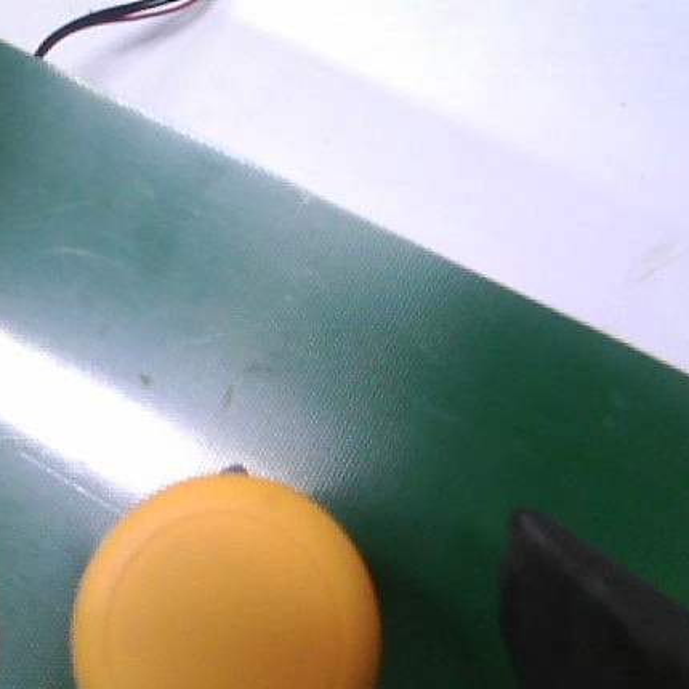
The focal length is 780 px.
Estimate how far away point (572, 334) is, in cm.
16.7
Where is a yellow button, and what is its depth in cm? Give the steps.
Location: (228, 616)
Edges: (72, 621), (378, 621)
Size in pixels = 378 - 72 = 306 px
Physical size ≈ 3.9 cm
Distance = focal length * physical size / size in pixels = 780 * 3.9 / 306 = 9.9 cm
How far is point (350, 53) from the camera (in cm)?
26.0
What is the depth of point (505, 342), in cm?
16.7
